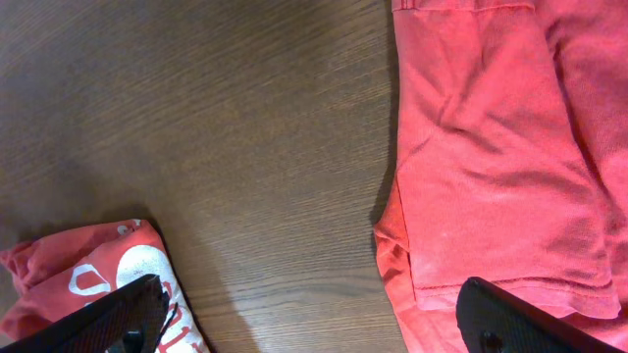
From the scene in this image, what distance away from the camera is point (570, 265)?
0.601 feet

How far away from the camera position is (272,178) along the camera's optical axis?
0.238m

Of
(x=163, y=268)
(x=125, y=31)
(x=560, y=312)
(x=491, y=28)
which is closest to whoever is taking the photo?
(x=491, y=28)

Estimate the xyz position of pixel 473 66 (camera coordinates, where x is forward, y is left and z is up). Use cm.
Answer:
(17.3, -8.9, 6.0)

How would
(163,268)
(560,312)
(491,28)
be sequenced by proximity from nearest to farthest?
(491,28), (560,312), (163,268)

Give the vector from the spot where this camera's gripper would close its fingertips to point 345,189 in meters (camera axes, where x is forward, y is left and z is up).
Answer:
(0.129, -0.025, 0.025)

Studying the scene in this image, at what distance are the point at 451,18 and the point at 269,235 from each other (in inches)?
7.47

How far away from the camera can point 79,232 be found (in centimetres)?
29.7

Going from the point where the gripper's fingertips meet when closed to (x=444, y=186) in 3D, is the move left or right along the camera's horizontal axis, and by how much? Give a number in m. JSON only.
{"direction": "right", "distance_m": 0.083}

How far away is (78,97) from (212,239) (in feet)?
0.560

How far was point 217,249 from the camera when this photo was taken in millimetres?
270

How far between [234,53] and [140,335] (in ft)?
0.623

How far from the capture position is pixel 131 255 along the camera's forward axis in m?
0.259

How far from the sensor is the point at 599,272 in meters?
0.177

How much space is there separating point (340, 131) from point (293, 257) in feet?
0.345

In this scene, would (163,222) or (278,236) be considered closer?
(278,236)

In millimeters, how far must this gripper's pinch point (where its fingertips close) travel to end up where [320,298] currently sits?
170

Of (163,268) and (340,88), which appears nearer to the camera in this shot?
(340,88)

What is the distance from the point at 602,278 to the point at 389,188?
127 mm

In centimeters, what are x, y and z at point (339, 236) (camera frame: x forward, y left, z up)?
(23.4, -2.0, -4.5)

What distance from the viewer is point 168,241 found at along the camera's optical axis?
0.931ft

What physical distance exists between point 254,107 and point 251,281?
0.474 ft

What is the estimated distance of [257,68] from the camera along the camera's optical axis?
0.220 meters

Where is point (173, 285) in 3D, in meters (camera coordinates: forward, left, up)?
(0.279, 0.121, -0.097)

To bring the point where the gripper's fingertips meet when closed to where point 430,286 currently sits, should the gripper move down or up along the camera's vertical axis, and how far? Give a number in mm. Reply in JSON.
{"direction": "down", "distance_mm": 41}

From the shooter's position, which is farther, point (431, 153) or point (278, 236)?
point (278, 236)

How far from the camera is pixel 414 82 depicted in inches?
7.20
